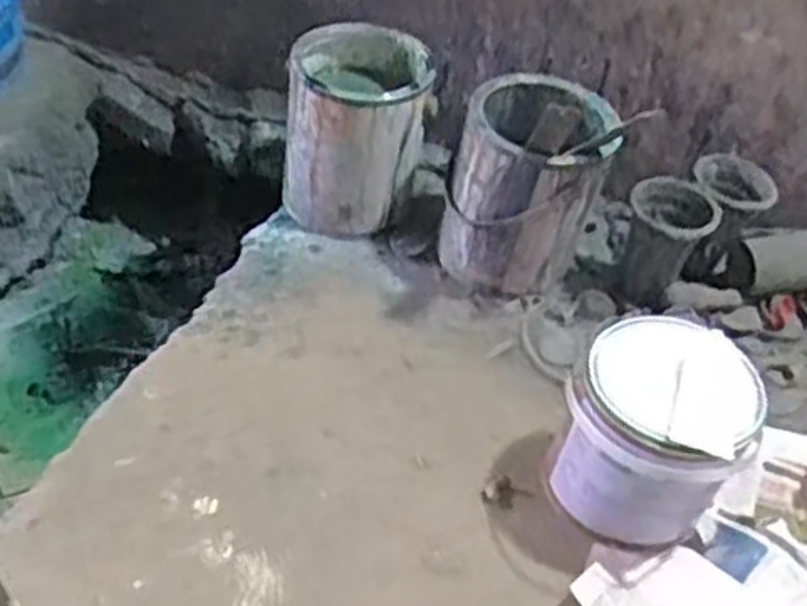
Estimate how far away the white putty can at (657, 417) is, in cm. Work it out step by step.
Edge pixels: (657, 315), (657, 549)
Physical size: about 21.6 cm
Size in pixels = 549 - 315 = 234 px
Focal length: about 1000 px
Depth = focal length * physical size / size in pixels = 1000 * 21.6 / 234 = 92.3 cm
